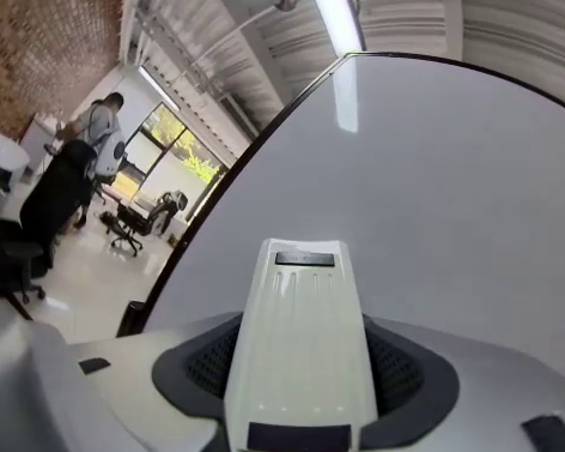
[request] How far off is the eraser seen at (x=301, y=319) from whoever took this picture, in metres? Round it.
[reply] The camera is 0.09m from the eraser seen at (x=301, y=319).
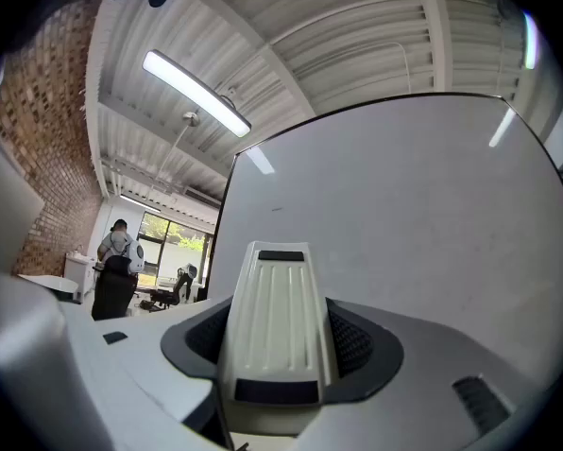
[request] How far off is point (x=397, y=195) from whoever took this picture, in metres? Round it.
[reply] The camera is 0.22m from point (x=397, y=195).
